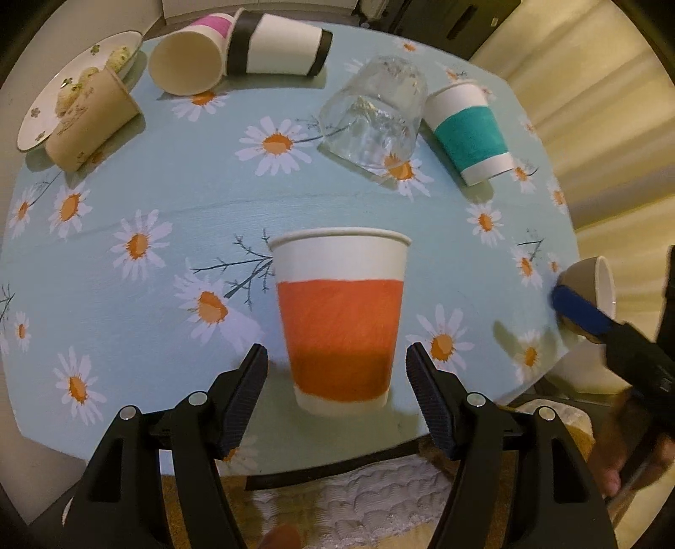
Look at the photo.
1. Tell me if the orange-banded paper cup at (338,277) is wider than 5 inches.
No
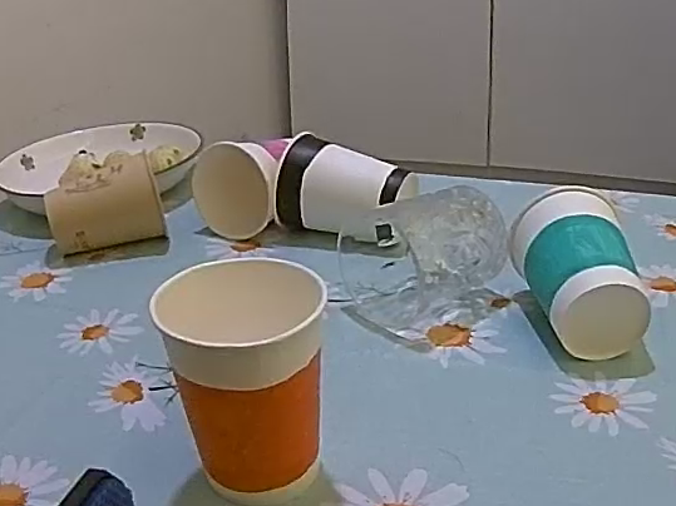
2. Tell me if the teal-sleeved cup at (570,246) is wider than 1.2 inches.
Yes
